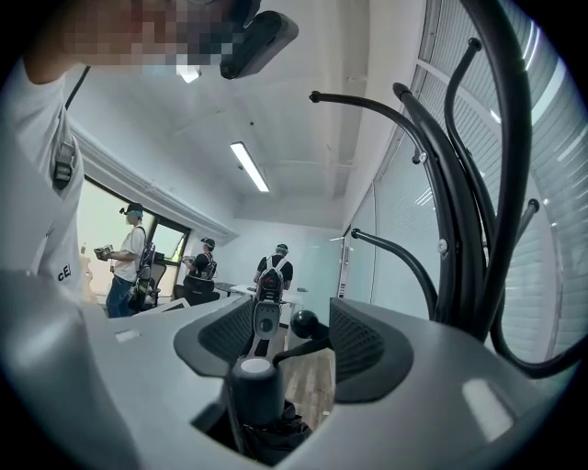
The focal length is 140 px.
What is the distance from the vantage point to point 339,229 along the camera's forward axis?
11.265 ft

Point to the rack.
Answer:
(469, 275)

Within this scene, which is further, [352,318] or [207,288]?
[207,288]

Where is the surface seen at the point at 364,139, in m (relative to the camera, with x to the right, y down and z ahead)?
(1.109, -1.408, 1.773)

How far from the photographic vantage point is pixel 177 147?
2.111 metres

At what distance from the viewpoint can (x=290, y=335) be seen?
2636 millimetres

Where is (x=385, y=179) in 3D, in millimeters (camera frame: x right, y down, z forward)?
(893, -488, 1144)

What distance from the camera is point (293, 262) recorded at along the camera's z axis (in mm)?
3423

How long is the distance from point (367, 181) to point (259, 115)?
2.012 meters

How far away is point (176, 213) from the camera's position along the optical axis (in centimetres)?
230.1

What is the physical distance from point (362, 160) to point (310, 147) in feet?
3.374

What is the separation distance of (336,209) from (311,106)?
250.6cm

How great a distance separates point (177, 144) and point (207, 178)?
3.565 feet

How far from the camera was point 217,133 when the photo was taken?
2.187m

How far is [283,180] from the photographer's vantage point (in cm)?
343.8

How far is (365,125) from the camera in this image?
5.379 feet

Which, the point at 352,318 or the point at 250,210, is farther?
the point at 250,210

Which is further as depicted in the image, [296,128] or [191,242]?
[191,242]
